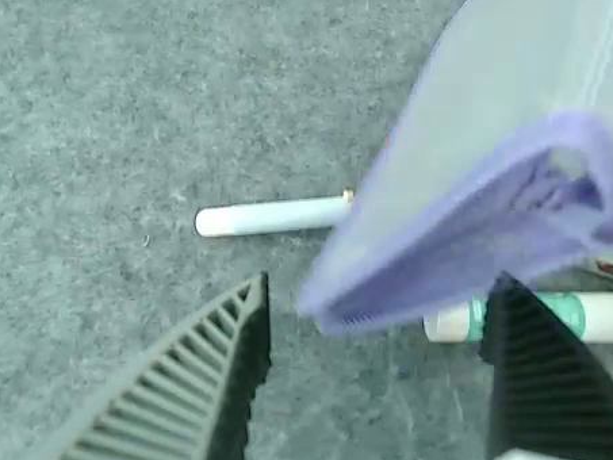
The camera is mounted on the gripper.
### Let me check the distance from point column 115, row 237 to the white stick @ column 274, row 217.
0.065 meters

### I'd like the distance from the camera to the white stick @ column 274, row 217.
0.253 meters

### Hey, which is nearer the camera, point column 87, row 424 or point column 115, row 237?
Point column 87, row 424

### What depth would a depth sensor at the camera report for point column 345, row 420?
0.235 meters

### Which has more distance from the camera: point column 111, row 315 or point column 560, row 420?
Point column 111, row 315

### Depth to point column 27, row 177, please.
0.257 meters

